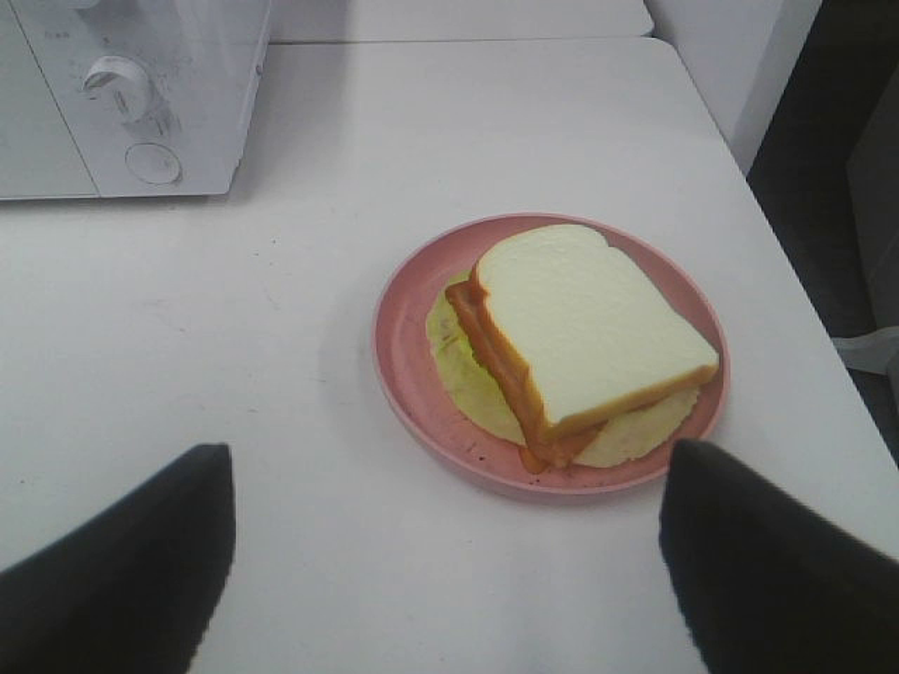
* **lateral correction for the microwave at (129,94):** 18.8cm to the left
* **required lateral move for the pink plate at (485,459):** right
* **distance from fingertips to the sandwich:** 27.7cm
